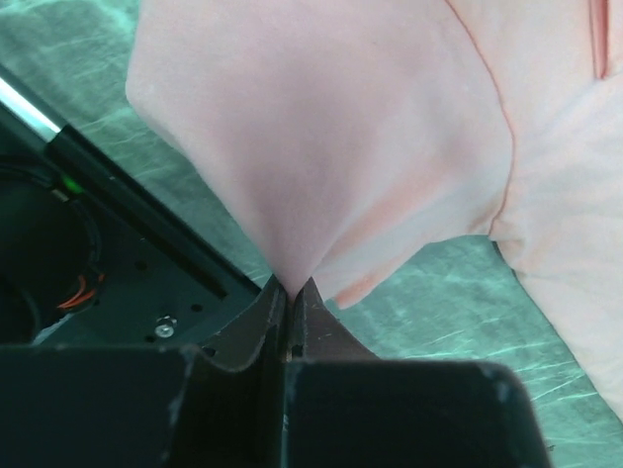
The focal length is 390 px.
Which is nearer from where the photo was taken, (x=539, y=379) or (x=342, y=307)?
(x=342, y=307)

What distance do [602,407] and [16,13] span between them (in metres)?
0.469

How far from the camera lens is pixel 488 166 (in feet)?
0.603

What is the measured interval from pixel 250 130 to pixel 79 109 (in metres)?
0.078

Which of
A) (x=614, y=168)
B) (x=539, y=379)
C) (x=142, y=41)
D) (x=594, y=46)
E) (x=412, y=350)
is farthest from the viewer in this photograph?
(x=539, y=379)

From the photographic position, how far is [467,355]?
27.8 centimetres

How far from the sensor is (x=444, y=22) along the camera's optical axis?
15.6 centimetres

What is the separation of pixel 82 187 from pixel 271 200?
0.095m

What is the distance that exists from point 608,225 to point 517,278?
5.6 cm

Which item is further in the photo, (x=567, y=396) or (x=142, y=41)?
(x=567, y=396)

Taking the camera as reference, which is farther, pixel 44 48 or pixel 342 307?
pixel 342 307

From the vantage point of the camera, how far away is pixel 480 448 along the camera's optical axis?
29 mm

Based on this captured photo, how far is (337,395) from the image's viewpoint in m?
0.032

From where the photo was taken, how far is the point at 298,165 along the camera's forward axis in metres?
0.165

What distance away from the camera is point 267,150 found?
16.1 centimetres

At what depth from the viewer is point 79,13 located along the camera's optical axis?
0.487ft

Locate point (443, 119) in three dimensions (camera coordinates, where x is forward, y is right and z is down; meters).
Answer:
(0.169, 0.058, -0.050)

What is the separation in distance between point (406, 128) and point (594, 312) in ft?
0.645

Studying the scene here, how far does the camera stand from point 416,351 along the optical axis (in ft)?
0.895

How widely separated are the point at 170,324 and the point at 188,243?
5.7 centimetres

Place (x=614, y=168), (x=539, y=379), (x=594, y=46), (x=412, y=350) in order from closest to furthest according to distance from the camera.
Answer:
(x=594, y=46)
(x=614, y=168)
(x=412, y=350)
(x=539, y=379)

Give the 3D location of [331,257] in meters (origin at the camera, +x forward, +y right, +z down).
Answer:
(0.183, 0.009, 0.011)

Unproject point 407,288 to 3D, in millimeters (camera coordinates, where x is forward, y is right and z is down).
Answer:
(239, 59, 34)
